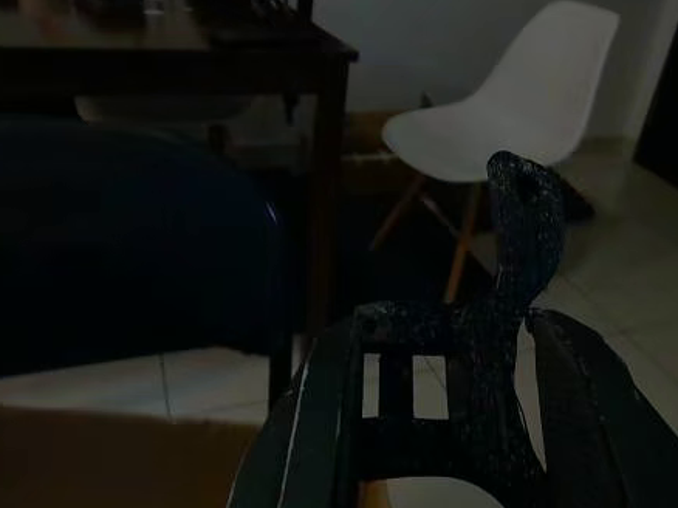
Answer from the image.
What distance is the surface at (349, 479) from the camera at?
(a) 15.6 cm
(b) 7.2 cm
(b) 7.2 cm
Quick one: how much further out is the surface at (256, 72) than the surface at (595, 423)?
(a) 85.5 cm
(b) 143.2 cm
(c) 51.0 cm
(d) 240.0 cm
(a) 85.5 cm
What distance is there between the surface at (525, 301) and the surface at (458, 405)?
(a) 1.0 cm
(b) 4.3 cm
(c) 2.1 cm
(c) 2.1 cm
